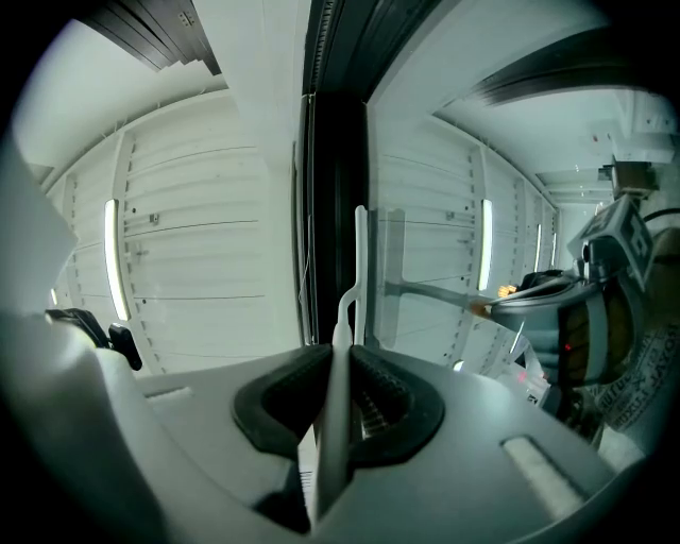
Q: Find the depth of the spot at <226, 266>. A rough figure will do.
A: 1.3m
Q: Find the depth of the spot at <401, 200>. A rough figure will do.
A: 1.5m
Q: Find the depth of the spot at <215, 354>. A rough figure will do.
A: 1.4m
Q: Find the depth of the spot at <305, 175>. A rough figure will do.
A: 0.4m
